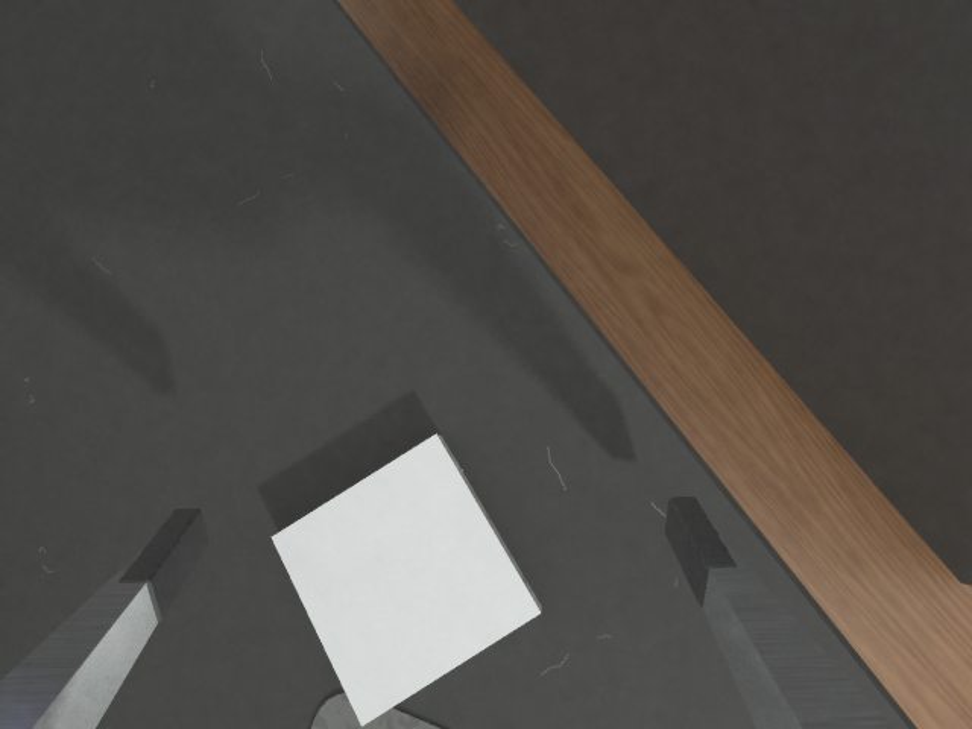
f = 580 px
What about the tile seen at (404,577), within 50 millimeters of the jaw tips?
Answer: Yes
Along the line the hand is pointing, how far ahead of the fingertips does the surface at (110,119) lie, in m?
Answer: The along-axis distance from the fingertips to the surface at (110,119) works out to 0.105 meters.
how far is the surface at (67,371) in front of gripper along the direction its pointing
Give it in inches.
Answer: The axial distance from the jaws to the surface at (67,371) is 2.2 inches.
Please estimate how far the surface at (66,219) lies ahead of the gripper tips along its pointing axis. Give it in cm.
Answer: In the gripper's forward direction, the gap from the tips to the surface at (66,219) measures 8.6 centimeters.
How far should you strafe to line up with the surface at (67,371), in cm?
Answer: Laterally, the surface at (67,371) lies away from the gripper tips by 11.6 centimeters to the left.
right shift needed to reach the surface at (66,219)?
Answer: No
